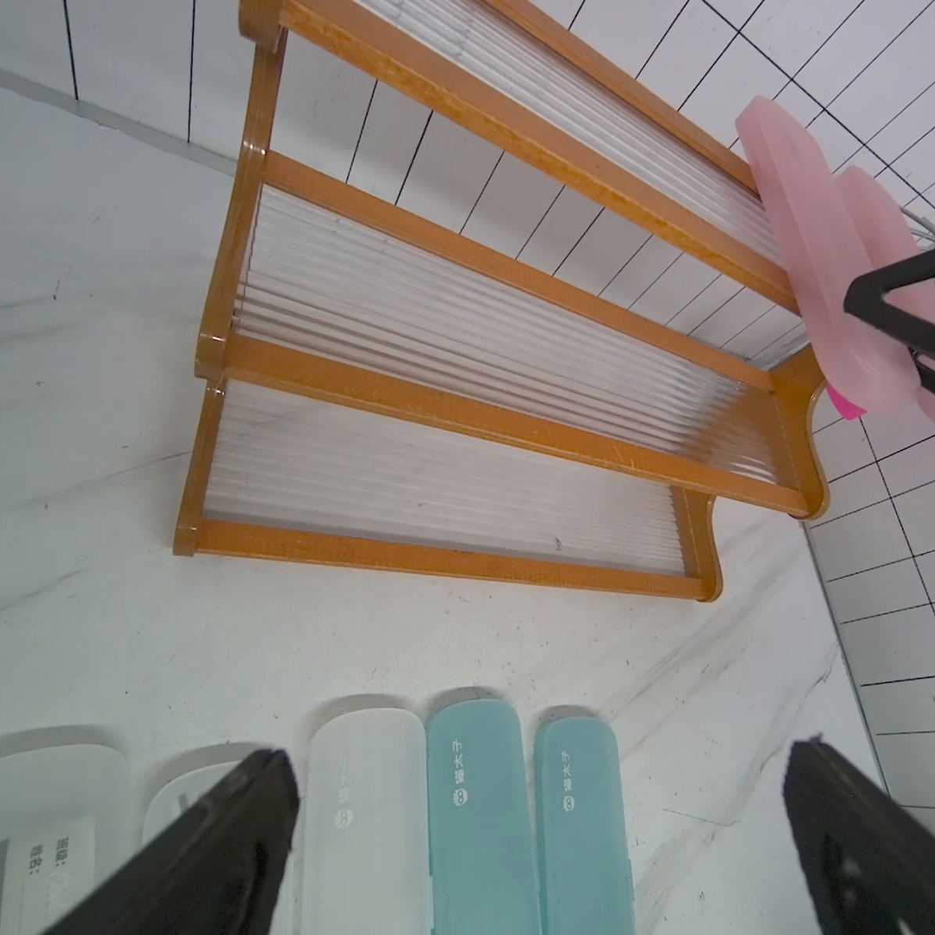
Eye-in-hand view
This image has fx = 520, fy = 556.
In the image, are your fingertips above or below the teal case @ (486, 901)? above
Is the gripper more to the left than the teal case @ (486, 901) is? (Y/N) N
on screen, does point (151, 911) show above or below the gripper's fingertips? below
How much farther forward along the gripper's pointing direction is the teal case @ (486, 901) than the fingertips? 13.2 centimetres
